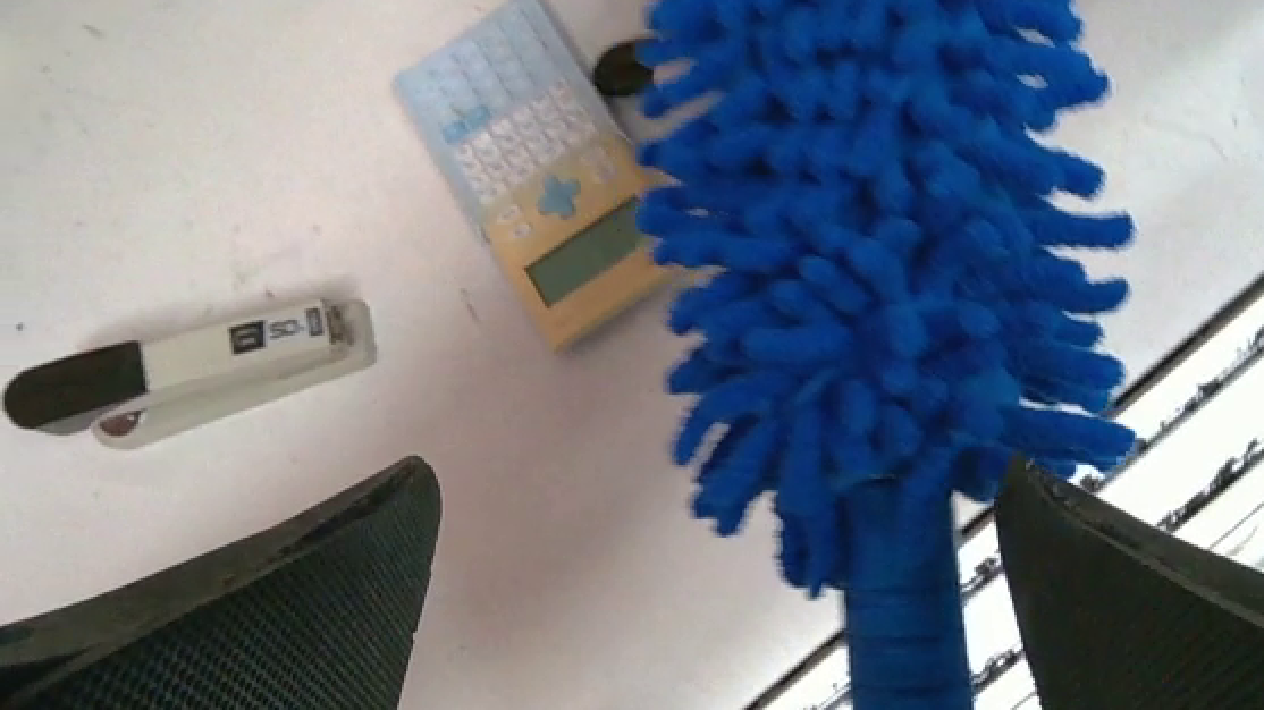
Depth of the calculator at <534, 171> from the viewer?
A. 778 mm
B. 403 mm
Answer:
B
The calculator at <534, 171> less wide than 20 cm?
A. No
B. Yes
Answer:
B
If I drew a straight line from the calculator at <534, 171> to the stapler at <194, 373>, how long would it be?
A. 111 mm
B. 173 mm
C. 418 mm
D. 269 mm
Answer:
B
